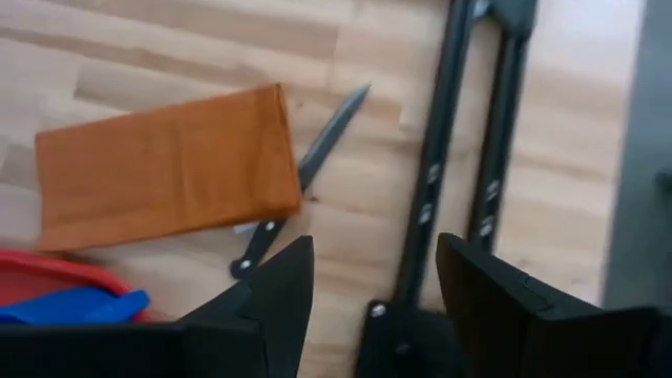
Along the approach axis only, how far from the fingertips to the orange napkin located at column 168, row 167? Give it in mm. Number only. 197
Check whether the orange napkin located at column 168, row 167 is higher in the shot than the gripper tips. yes
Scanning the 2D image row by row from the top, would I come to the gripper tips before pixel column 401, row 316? yes
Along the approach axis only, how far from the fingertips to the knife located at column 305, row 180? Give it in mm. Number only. 200
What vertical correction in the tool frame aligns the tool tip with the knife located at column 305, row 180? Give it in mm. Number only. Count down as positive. 46
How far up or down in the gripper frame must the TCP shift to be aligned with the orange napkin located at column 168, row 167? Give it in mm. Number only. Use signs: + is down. 33
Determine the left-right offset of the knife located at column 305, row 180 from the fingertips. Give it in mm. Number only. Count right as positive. -45
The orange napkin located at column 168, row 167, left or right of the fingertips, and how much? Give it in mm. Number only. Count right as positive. -168
